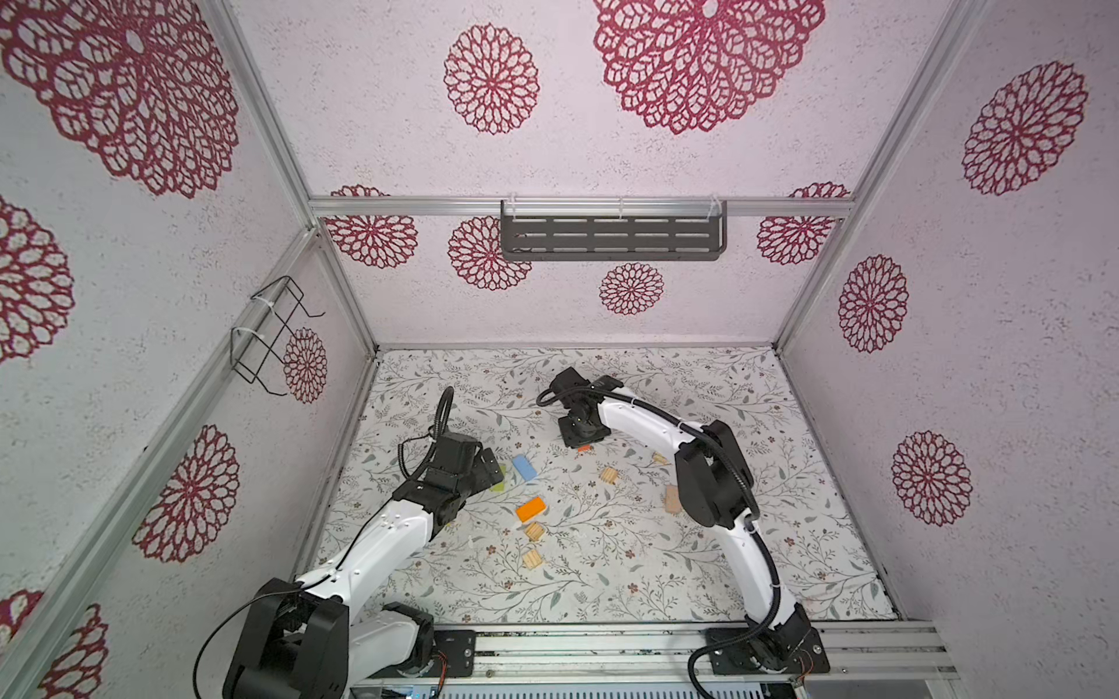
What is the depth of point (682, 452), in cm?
59.0
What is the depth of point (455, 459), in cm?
66.7
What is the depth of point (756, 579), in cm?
63.1
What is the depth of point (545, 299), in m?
1.170
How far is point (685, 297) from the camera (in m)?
1.169
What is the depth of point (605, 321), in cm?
123.8
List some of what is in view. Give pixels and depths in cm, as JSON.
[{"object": "natural wood block", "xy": [534, 531], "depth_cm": 88.4}, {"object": "orange wood block", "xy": [525, 511], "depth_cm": 92.6}, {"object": "grooved natural block", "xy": [532, 558], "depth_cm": 85.1}, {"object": "blue wood block", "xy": [526, 469], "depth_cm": 98.3}]
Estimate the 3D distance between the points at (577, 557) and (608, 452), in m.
0.256
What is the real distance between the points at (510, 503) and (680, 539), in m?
0.362
